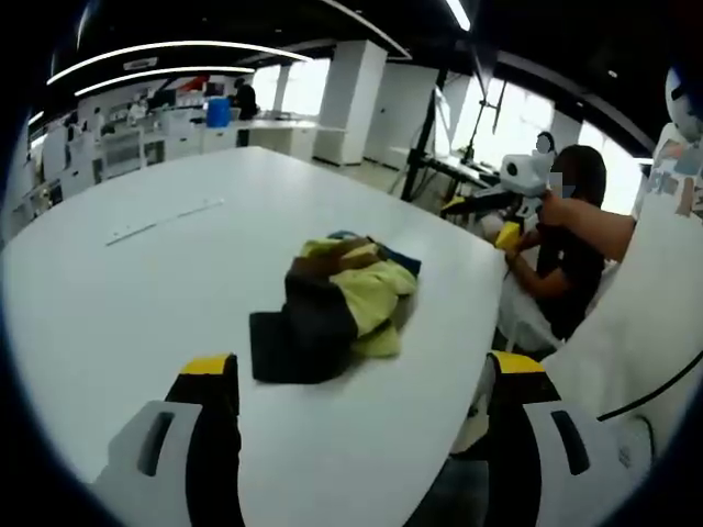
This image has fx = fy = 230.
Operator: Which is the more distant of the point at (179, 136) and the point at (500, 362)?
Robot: the point at (179, 136)
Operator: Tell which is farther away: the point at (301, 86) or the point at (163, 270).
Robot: the point at (301, 86)
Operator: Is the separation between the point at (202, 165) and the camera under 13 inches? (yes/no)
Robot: no
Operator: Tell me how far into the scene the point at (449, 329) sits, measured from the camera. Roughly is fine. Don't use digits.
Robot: eleven inches
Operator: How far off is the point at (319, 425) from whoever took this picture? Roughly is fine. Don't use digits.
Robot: six inches
